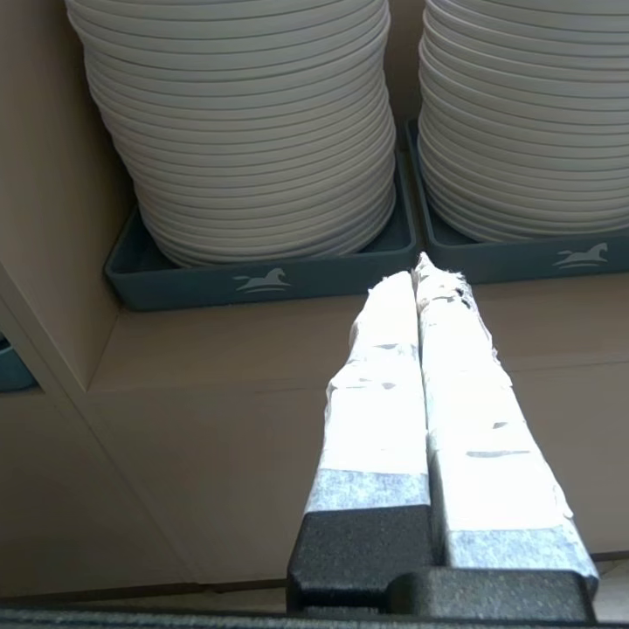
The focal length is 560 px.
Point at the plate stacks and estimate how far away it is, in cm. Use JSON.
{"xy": [261, 132], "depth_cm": 37.7}
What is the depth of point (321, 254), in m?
0.446
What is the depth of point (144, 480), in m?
0.464
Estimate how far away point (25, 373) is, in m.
0.396
